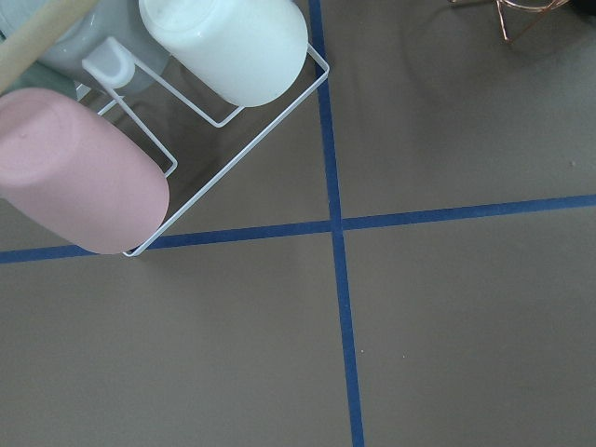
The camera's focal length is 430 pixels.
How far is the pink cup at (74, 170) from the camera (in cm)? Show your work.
Real size ≈ 6.5 cm
Edge pixels: (40, 223), (106, 121)
Size in the image = √((106 − 40)² + (223 − 121)²) = 121 px
Depth = focal length × real size / size in the image = 430 × 6.5 / 121 = 23.1 cm
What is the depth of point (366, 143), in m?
0.37
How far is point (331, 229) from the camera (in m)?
0.36
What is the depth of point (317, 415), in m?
0.36
